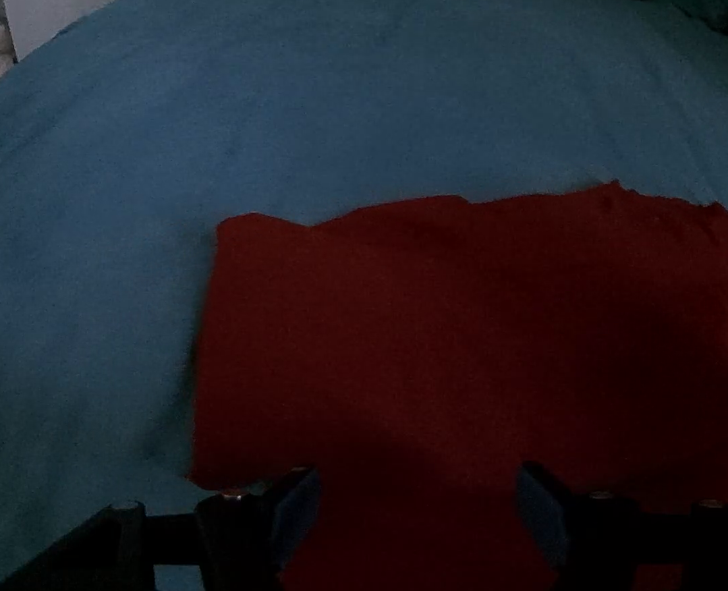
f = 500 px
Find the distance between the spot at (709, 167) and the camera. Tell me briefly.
Approximately 33.1 centimeters.

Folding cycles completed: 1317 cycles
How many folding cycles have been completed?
1317 cycles

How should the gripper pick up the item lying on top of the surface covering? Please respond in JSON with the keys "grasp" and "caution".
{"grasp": "Pinch the fabric at a free edge or corner and lift slowly.", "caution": "Avoid gripping the covering underneath along with it."}

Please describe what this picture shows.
The picture is a dim view of a dark red piece of fabric lying on a larger blue cloth, with the dark fingers of a gripper at the bottom.

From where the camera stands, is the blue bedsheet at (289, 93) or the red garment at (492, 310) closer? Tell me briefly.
It looks like the red garment is nearer.

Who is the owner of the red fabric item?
The owner cannot be determined from the photo.

